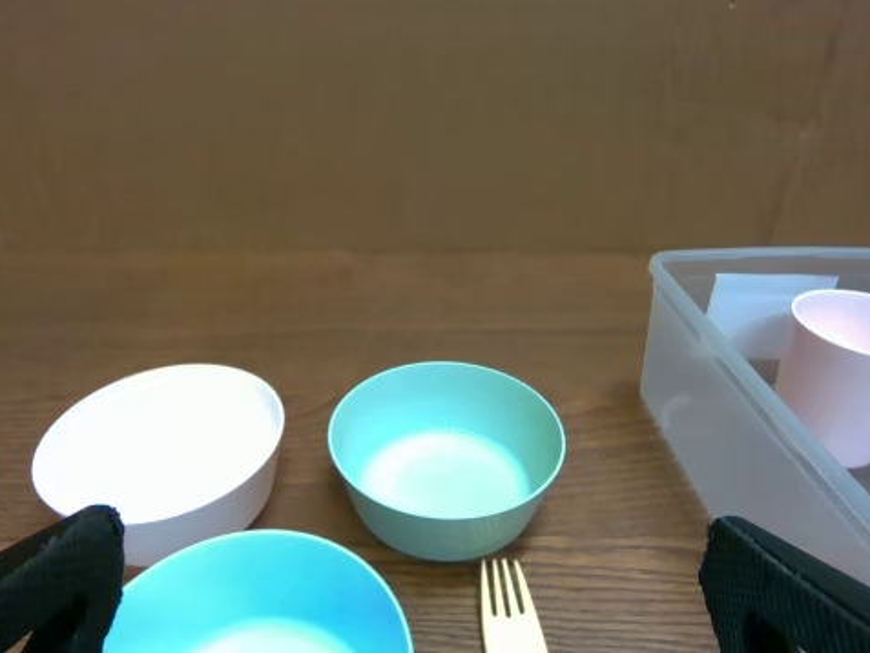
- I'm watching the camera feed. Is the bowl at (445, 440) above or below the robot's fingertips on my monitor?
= above
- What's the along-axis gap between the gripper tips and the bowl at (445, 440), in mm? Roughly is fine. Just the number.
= 217
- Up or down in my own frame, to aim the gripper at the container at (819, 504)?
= down
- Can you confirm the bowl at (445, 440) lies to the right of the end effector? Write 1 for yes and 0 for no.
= 1
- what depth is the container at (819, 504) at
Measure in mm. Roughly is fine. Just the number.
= 217
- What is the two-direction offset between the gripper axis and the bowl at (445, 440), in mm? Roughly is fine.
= 17 right, 144 down
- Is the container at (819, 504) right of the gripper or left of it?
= right
